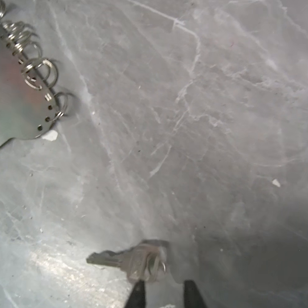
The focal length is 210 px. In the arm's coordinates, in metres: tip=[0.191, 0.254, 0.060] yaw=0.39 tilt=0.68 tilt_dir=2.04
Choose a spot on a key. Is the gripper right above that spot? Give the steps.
Key: at (135, 261)
Where the gripper would land: (166, 266)
Gap right in the picture ≈ -0.021 m
Gap up in the picture ≈ 0.003 m
Picture right, in the arm's axes = (cos(yaw), sin(yaw)) = (cos(0.39), sin(0.39)) = (0.925, 0.380)
Picture up, in the arm's axes = (-sin(yaw), cos(yaw)) = (-0.380, 0.925)
Move = gap right × picture right + gap up × picture up = -0.021 × (0.925, 0.380) + 0.003 × (-0.380, 0.925) = (-0.021, -0.005) m
Target = tip + move = (0.191, 0.254) + (-0.021, -0.005) = (0.170, 0.249) m
Length of the move = √((-0.021)² + (-0.005)²) = 0.022 m
Lined up (within 0.02 m)? 0.022 ≥ 0.02, so no
